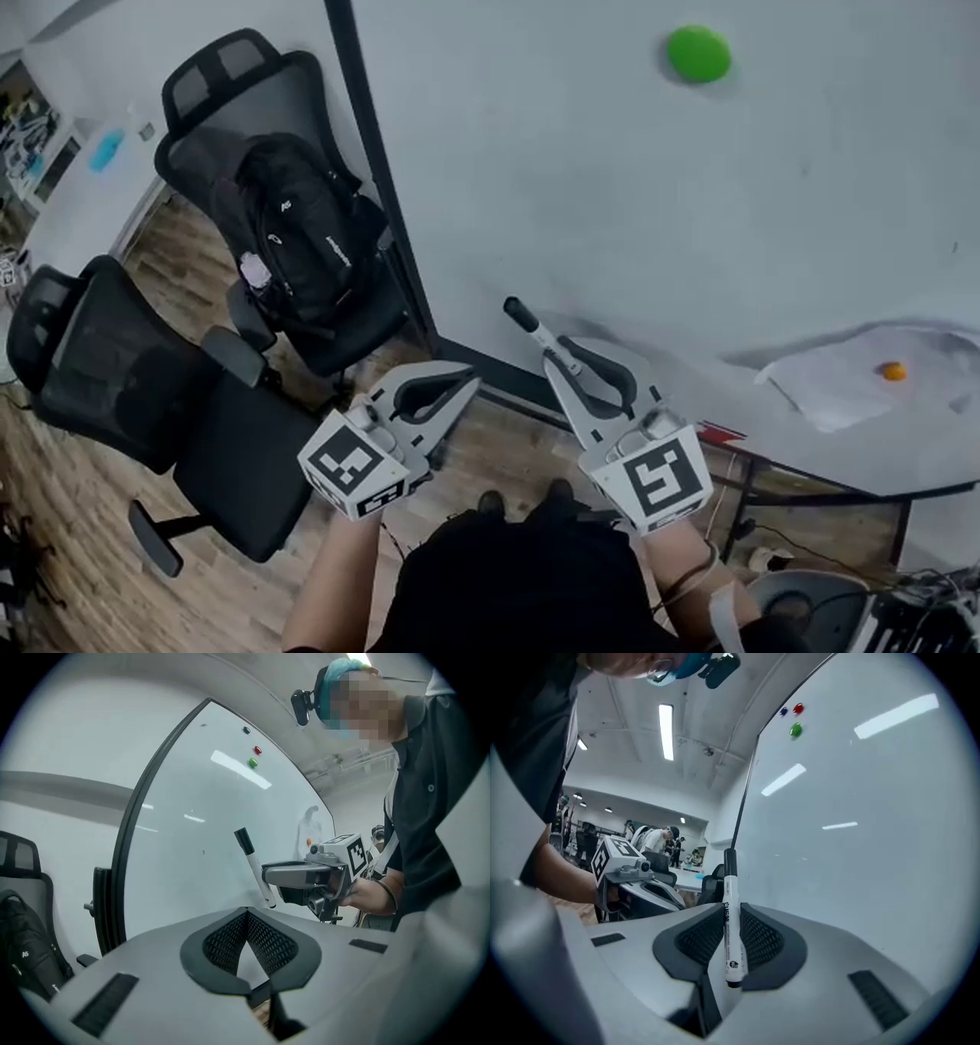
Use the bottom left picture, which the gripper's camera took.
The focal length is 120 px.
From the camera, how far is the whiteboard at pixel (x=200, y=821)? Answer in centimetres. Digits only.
18.2
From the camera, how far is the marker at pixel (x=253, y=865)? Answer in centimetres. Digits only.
17.6
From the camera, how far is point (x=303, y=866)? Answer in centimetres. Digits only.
16.7
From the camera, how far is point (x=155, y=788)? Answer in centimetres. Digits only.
13.9
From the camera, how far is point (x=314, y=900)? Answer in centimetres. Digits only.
16.7
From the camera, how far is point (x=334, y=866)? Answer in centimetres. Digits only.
15.1
